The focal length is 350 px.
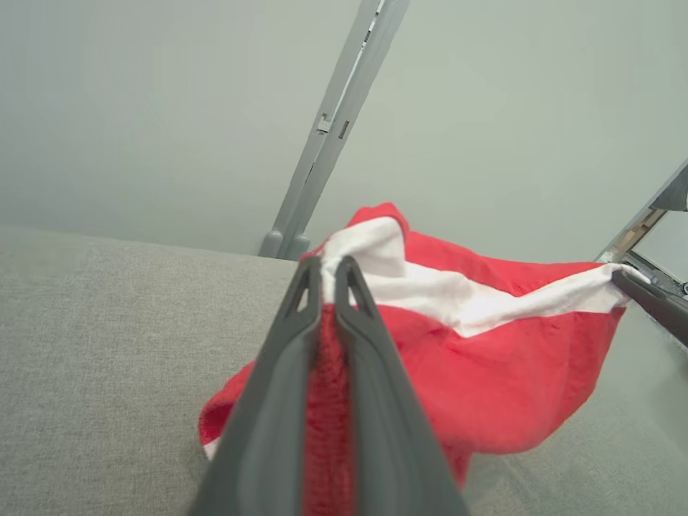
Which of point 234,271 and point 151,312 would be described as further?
point 234,271

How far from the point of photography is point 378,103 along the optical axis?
0.644 metres

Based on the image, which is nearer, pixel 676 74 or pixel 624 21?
pixel 624 21

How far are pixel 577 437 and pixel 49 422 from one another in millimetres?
498

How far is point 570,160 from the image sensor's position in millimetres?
873

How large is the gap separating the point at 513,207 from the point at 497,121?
256 mm

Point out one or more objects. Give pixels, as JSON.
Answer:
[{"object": "red cloth", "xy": [497, 358]}]

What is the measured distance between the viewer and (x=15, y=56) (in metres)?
0.402

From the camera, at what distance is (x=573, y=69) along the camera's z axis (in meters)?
0.723

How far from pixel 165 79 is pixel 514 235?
2.958ft

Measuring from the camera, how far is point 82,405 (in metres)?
0.207

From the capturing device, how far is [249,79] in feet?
1.748

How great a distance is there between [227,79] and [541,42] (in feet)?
1.922

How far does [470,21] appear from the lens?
1.974ft

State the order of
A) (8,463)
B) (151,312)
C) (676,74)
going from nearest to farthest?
1. (8,463)
2. (151,312)
3. (676,74)

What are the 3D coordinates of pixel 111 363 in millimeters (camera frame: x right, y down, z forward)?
(-166, 76, 236)

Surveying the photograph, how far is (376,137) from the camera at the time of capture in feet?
2.248

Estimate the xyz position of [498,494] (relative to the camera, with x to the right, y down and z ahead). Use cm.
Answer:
(12.7, 19.5, 30.0)
